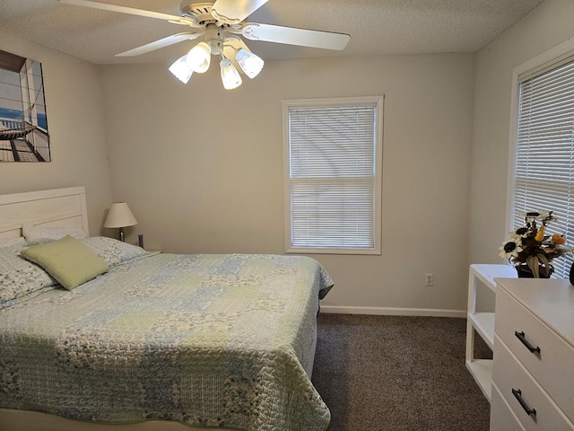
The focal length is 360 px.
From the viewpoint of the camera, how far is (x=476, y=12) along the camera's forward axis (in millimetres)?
2363

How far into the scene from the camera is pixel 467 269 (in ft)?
11.3

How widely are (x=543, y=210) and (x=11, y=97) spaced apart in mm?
3734

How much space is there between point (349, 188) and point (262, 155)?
91 centimetres

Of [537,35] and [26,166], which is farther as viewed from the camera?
[26,166]

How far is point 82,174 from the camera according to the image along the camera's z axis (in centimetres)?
336

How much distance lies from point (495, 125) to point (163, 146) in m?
3.02

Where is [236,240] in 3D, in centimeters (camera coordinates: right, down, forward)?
(-52, 25, 369)

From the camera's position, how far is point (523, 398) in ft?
4.88

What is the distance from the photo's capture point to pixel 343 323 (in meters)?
3.39

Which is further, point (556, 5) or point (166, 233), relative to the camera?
point (166, 233)

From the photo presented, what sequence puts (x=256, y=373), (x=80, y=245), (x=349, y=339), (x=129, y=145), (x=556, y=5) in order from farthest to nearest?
(x=129, y=145), (x=349, y=339), (x=80, y=245), (x=556, y=5), (x=256, y=373)

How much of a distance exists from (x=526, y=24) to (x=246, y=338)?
2664 mm

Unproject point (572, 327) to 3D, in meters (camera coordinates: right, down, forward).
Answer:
(1.00, 0.39, 1.25)

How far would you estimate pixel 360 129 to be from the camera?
3418 mm

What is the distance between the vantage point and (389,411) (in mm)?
2189

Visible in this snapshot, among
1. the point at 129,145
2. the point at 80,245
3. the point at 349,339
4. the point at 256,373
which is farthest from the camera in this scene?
the point at 129,145

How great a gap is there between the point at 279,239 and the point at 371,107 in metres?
1.56

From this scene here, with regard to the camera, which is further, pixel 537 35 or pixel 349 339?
pixel 349 339

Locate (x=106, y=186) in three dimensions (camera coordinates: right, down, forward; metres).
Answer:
(-1.86, -0.30, 3.69)

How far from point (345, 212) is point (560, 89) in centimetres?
192

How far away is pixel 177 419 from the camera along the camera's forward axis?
158cm

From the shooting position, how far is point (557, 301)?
4.85ft
